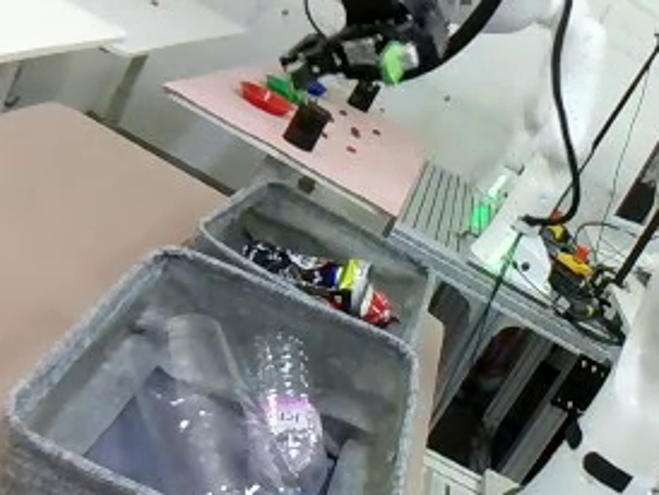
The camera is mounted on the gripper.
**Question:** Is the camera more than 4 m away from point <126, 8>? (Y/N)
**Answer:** N

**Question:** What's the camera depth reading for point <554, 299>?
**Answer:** 2.12 m

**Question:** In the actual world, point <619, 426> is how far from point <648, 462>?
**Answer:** 0.05 m

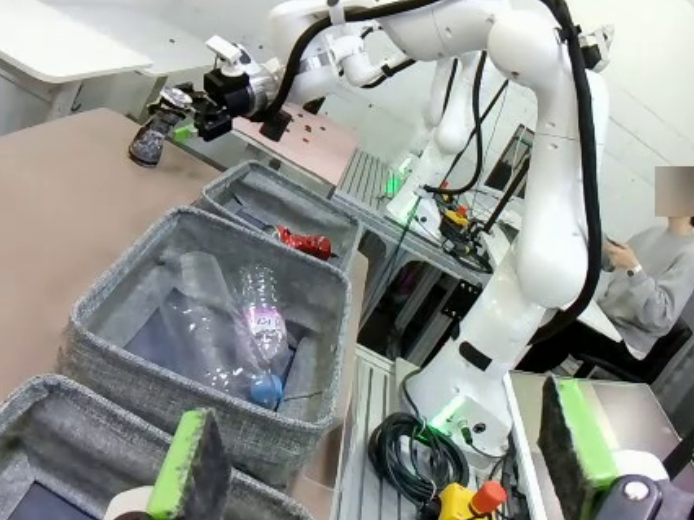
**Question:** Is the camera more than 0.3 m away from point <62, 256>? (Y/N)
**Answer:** Y

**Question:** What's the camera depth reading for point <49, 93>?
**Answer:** 1.20 m

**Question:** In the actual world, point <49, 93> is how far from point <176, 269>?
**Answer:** 0.81 m

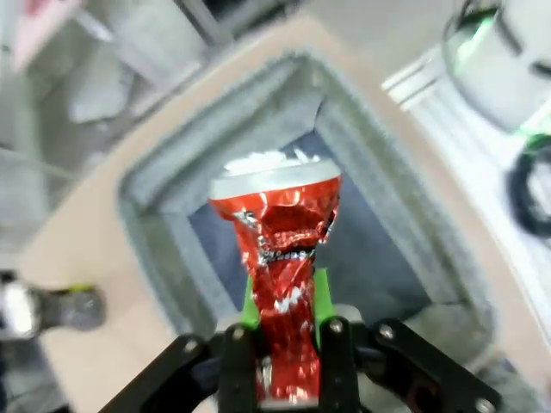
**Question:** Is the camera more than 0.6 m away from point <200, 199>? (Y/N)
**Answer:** N

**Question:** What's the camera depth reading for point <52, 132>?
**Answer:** 1.47 m

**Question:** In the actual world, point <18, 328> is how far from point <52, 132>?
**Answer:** 1.74 m

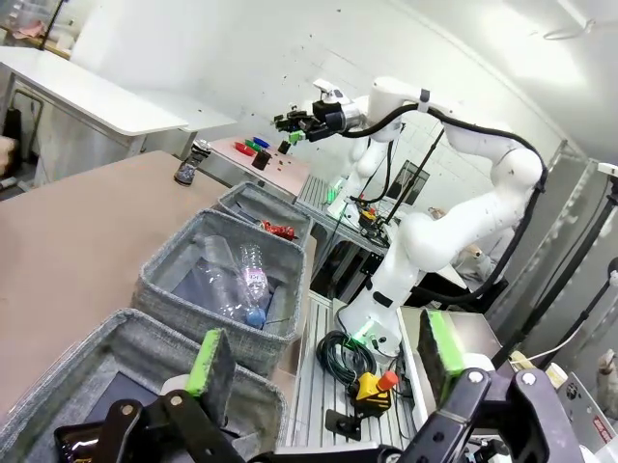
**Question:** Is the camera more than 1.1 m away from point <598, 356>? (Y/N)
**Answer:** Y

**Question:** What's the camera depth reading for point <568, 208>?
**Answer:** 2.87 m

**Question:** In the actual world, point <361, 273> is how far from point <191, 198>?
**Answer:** 1.67 m

